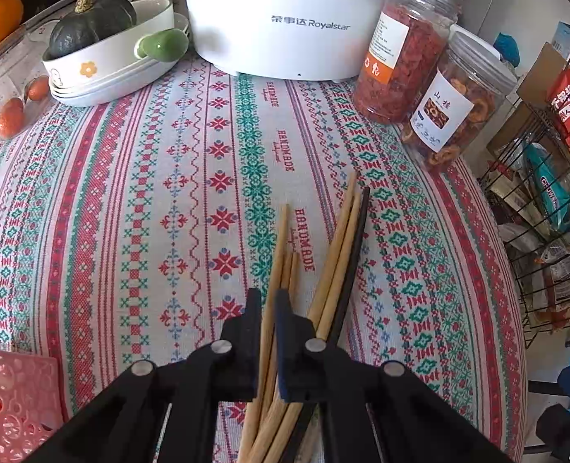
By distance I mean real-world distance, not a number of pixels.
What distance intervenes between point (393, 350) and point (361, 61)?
243 millimetres

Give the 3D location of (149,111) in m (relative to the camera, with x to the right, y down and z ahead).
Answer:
(-0.119, -0.109, 0.187)

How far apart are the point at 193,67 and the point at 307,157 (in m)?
0.172

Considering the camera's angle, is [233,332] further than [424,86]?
No

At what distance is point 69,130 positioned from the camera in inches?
6.65

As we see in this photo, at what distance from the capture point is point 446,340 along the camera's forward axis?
136 mm

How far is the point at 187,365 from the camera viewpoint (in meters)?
0.067

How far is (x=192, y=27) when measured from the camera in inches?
7.18

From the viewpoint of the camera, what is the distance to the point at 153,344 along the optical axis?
0.117m

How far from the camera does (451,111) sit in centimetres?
14.2

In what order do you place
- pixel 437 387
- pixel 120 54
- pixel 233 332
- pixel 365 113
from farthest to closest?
pixel 365 113, pixel 120 54, pixel 437 387, pixel 233 332

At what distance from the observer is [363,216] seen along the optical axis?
162 mm

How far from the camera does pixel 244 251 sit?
147mm

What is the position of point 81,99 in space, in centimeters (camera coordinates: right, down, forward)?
(-19.1, -12.8, 15.9)

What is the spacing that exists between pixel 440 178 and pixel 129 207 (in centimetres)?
25.5

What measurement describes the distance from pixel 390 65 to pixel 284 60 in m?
0.091

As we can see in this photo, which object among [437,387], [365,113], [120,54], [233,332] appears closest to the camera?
[233,332]

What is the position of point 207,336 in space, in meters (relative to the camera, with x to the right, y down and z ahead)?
(-0.041, 0.057, 0.124)

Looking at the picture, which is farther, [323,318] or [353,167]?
[353,167]

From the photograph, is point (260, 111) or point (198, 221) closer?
point (198, 221)

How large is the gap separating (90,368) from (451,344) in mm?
232

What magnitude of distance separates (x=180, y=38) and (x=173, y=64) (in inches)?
2.96

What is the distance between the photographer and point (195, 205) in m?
0.155
